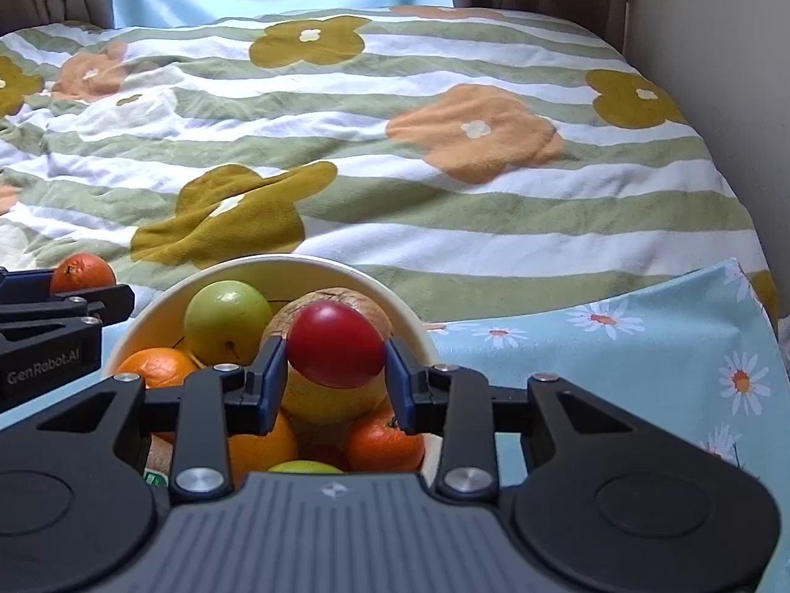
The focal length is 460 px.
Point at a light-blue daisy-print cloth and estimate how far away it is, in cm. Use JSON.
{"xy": [685, 353], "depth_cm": 24.5}
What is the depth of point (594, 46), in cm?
94.3
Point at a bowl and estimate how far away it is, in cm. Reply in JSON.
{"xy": [283, 278], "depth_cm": 29.6}
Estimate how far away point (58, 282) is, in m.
0.19
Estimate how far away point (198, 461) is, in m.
0.06
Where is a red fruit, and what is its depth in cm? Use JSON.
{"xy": [334, 348], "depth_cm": 13.6}
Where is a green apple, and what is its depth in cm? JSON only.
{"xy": [225, 320], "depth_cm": 24.9}
